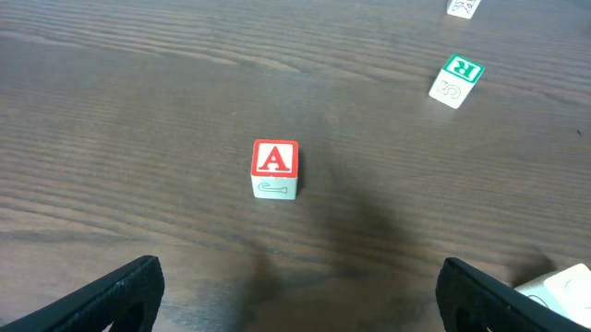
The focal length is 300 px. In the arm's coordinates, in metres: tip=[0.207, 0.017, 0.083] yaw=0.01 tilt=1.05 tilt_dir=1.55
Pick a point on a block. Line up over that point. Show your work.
Block: pixel (273, 170)
Spot straight below the gripper: (287, 316)
Gap right in the image ≈ -0.012 m
Gap up in the image ≈ 0.080 m
Image right, in the arm's axes = (cos(yaw), sin(yaw)) = (cos(0.01), sin(0.01)) = (1.000, 0.010)
Image up, in the arm's axes = (-sin(yaw), cos(yaw)) = (-0.010, 1.000)
Move = gap right × image right + gap up × image up = -0.012 × (1.000, 0.010) + 0.080 × (-0.010, 1.000) = (-0.013, 0.080) m
Target = tip + move = (0.207, 0.017) + (-0.013, 0.080) = (0.194, 0.097) m
Distance to move = √((-0.013)² + 0.080²) = 0.081 m
Lined up already (within 0.02 m)? 0.081 ≥ 0.02, so no
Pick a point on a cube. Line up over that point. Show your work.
Cube: pixel (559, 290)
Spot straight below the gripper: (287, 316)
Gap right in the image ≈ 0.145 m
Gap up in the image ≈ 0.010 m
Image right, in the arm's axes = (cos(yaw), sin(yaw)) = (cos(0.01), sin(0.01)) = (1.000, 0.010)
Image up, in the arm's axes = (-sin(yaw), cos(yaw)) = (-0.010, 1.000)
Move = gap right × image right + gap up × image up = 0.145 × (1.000, 0.010) + 0.010 × (-0.010, 1.000) = (0.145, 0.011) m
Target = tip + move = (0.207, 0.017) + (0.145, 0.011) = (0.352, 0.028) m
Distance to move = √(0.145² + 0.011²) = 0.145 m
Lined up already (within 0.02 m)? 0.145 ≥ 0.02, so no
